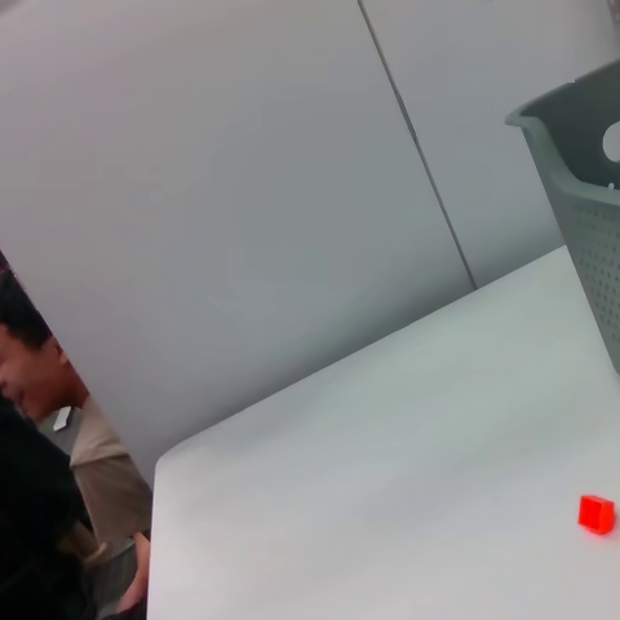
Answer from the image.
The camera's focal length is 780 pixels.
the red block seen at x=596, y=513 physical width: 0.8in
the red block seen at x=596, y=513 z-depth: 16.5in
